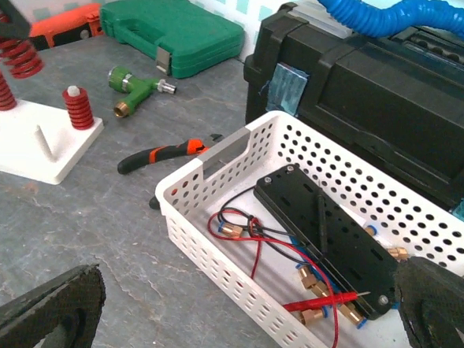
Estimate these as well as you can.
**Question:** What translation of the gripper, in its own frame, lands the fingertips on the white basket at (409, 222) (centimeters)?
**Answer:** The gripper should go 19.0 centimeters right, 13.5 centimeters down and 21.7 centimeters forward.

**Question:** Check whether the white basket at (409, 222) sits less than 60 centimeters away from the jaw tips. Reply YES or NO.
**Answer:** YES

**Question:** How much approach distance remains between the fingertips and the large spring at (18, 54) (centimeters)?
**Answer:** I'd say 20.0 centimeters.

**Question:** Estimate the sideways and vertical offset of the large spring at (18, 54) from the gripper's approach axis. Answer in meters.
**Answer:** The alignment correction needed for the large spring at (18, 54) in the gripper's frame is 0.191 meters left and 0.046 meters up.

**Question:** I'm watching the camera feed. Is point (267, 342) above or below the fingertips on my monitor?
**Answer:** Point (267, 342) appears below the fingertips in the image.

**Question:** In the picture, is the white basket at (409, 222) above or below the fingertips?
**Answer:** In the picture, the white basket at (409, 222) is above the fingertips.

